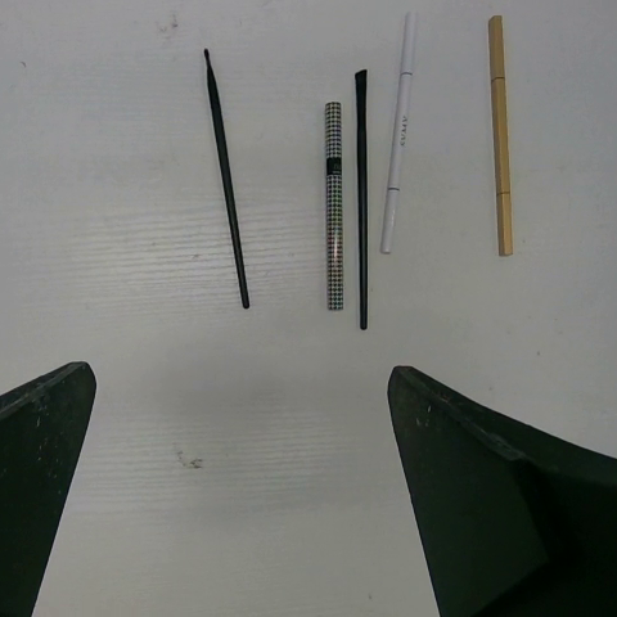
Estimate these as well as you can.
Should a planner that only sees the left half of the picture be able to grasp the black pencil at pixel (211, 80)? -> Yes.
In a horizontally flipped copy of this photo, which side of the black pencil at pixel (211, 80) would the tan pencil at pixel (494, 26) be on: left or right? -> Left.
To get the white pencil at pixel (406, 73) out of the picture by the longest sideways route, do I slide it left or right? -> Left.
Moving sideways, through which edge could the white pencil at pixel (406, 73) leave the frame after the shorter trip: right or left? -> Right.
